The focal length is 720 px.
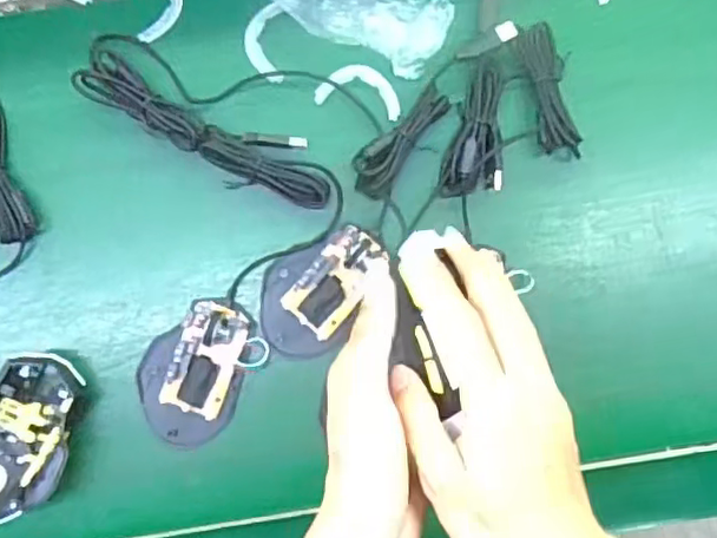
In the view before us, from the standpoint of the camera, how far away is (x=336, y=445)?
32.8 cm

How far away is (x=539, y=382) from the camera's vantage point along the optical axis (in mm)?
348

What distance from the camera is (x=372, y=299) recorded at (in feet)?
1.110

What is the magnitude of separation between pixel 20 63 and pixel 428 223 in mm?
325

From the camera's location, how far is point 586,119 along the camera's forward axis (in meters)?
0.538

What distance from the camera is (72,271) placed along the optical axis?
53.7 centimetres

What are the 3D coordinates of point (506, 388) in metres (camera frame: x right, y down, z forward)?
(0.070, 0.056, 0.337)

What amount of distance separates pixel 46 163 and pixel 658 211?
0.460 m

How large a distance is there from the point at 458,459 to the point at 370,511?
46mm

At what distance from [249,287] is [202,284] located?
0.121ft

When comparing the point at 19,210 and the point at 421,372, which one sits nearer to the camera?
the point at 421,372

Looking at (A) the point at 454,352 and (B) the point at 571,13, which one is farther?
(B) the point at 571,13

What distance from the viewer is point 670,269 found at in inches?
21.18

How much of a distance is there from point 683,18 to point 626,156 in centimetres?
10.9

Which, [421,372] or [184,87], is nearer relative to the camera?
[421,372]

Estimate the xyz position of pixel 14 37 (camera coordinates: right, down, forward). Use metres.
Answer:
(-0.254, -0.171, 0.531)

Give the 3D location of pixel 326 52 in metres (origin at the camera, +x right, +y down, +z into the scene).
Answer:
(-0.024, -0.161, 0.535)

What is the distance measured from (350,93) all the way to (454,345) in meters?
0.253

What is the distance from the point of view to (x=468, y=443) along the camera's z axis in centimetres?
33.4

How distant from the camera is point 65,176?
0.541 m

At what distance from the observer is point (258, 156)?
51.8 centimetres
